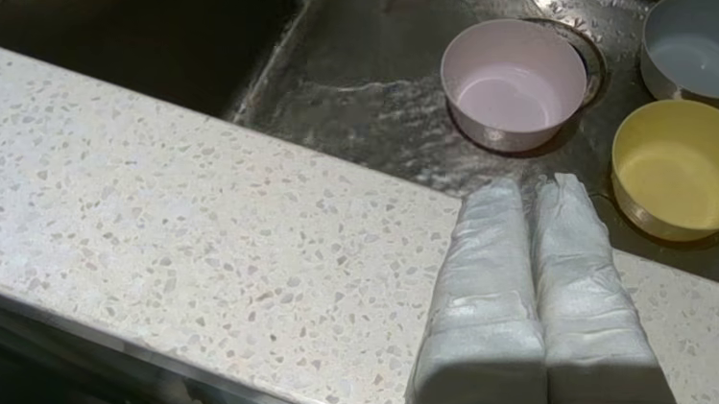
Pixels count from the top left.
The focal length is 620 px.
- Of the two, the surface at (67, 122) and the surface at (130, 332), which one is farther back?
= surface at (67, 122)
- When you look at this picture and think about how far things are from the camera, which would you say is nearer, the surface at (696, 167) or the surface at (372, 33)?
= surface at (696, 167)
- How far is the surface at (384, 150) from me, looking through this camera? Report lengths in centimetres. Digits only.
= 54.5
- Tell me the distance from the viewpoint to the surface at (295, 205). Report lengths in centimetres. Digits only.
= 26.0
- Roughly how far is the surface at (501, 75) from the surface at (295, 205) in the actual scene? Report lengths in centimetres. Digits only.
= 35.7
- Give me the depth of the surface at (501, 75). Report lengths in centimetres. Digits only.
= 56.0
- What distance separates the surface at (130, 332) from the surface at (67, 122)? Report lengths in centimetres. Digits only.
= 10.6
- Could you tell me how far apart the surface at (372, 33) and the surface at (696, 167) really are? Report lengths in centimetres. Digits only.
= 32.5
